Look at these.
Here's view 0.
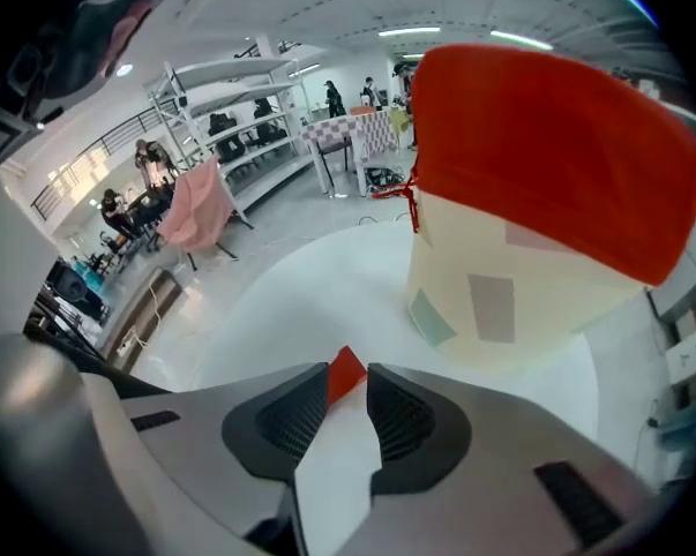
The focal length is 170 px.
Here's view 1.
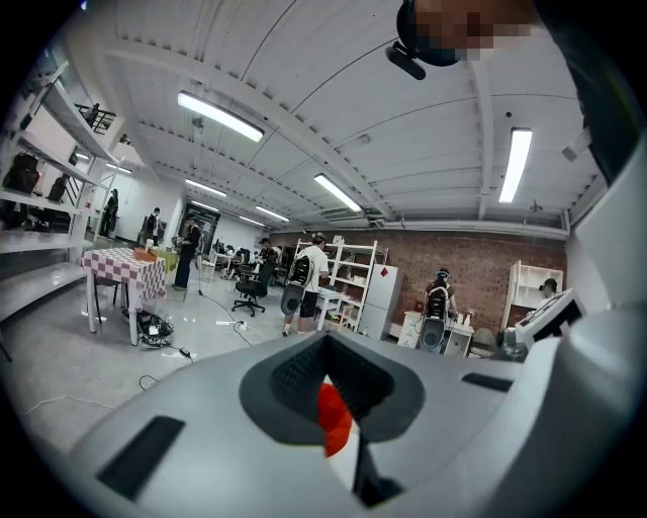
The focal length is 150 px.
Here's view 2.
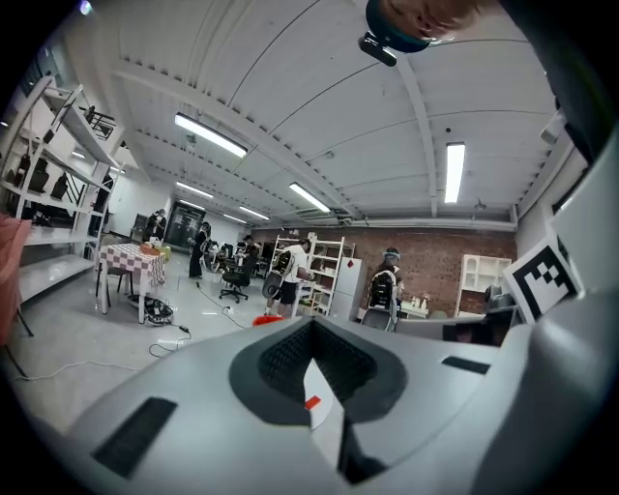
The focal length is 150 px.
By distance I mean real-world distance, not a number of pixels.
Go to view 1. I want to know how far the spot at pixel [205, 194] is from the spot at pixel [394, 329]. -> Approx. 7.08 meters
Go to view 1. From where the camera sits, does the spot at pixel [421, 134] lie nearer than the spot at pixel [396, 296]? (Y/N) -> Y
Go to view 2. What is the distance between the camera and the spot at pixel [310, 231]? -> Approx. 5.13 meters
